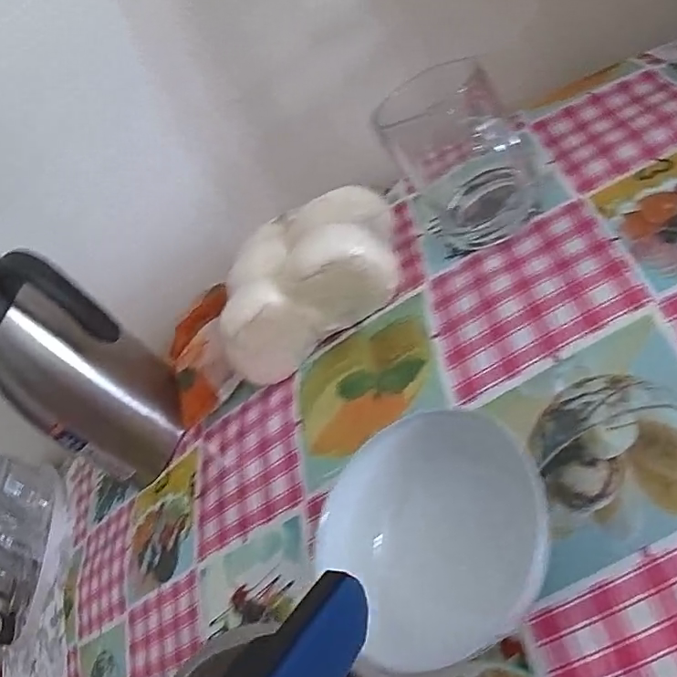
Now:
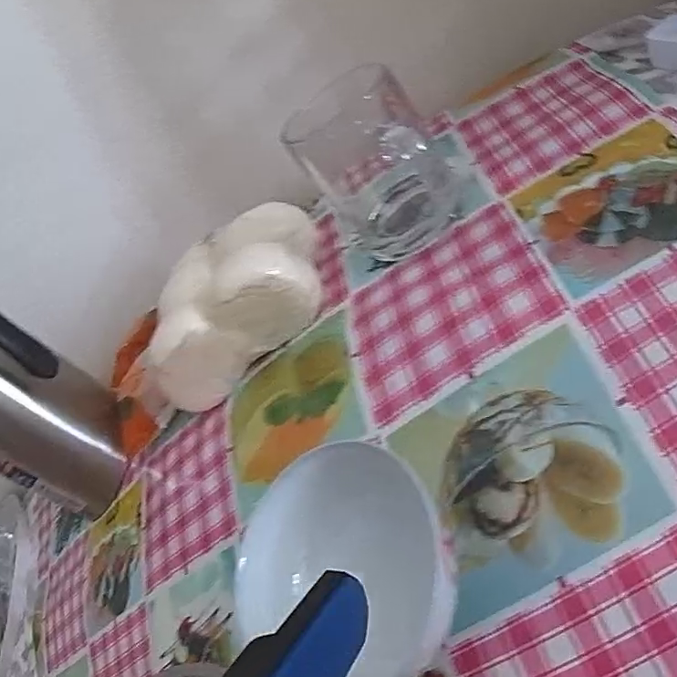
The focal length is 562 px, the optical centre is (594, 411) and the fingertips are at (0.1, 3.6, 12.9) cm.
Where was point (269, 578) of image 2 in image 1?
[348, 542]
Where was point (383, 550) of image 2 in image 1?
[473, 517]
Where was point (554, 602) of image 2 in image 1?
[636, 571]
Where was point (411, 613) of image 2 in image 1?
[504, 578]
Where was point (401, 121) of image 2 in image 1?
[491, 115]
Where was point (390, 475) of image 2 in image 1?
[491, 442]
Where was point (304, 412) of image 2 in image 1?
[381, 388]
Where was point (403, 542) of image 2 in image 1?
[498, 510]
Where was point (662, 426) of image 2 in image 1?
out of view
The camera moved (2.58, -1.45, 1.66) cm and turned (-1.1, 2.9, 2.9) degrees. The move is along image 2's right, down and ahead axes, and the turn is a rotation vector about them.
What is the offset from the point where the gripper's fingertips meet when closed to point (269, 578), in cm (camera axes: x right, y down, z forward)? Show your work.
In image 1: (348, 542)
Lens distortion: too large to triangulate
Depth by eye ≈ 21.4 cm
Right of the camera ≈ -14.6 cm
Down from the camera ≈ 7.5 cm
From the fingertips = (right, down, depth) - fingertips = (-14.6, 7.5, 21.4) - (0.1, 3.6, 12.9) = (-14.7, 3.9, 8.5) cm
If I closed now, would that point be between the fingertips? no
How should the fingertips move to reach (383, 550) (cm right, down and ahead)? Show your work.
In image 1: (473, 517)
Lens distortion: too large to triangulate
Depth by eye ≈ 21.9 cm
Right of the camera ≈ -8.8 cm
Down from the camera ≈ 5.8 cm
From the fingertips = (right, down, depth) - fingertips = (-8.8, 5.8, 21.9) - (0.1, 3.6, 12.9) = (-8.9, 2.2, 9.0) cm
If I closed now, would that point be between the fingertips? no
